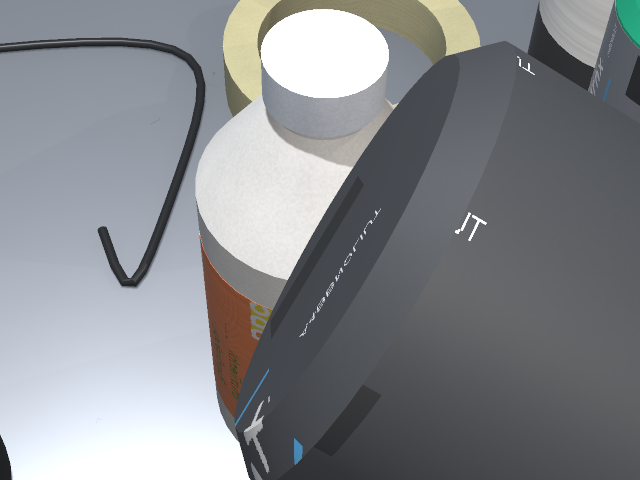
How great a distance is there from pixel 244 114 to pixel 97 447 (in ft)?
0.455

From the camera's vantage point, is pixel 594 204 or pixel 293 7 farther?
pixel 293 7

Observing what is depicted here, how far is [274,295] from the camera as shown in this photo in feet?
0.950

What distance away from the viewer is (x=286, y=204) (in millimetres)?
277

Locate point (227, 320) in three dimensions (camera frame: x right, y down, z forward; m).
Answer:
(-0.026, 0.022, 0.316)

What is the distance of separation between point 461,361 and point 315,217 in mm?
132

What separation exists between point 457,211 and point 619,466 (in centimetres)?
4.1

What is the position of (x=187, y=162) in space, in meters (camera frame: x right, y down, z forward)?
(-0.052, -0.030, 0.443)

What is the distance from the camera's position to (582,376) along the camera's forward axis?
0.149 m

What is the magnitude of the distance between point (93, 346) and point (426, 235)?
26.5cm

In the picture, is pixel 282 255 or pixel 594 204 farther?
pixel 282 255

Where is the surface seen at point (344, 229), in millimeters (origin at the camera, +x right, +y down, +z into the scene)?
(4, -2, 189)

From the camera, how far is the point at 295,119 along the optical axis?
10.39 inches

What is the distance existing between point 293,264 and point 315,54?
0.172ft

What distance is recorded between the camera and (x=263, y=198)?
0.279 metres

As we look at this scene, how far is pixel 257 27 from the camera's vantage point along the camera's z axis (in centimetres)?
45.9

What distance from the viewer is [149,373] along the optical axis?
1.273 ft

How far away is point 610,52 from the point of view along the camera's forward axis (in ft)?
1.043

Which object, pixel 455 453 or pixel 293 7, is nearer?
pixel 455 453

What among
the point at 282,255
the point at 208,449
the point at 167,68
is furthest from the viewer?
the point at 167,68

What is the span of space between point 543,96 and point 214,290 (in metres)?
0.166

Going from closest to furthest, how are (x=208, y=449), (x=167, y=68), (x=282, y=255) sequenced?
1. (x=282, y=255)
2. (x=208, y=449)
3. (x=167, y=68)

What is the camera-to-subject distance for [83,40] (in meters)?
0.482
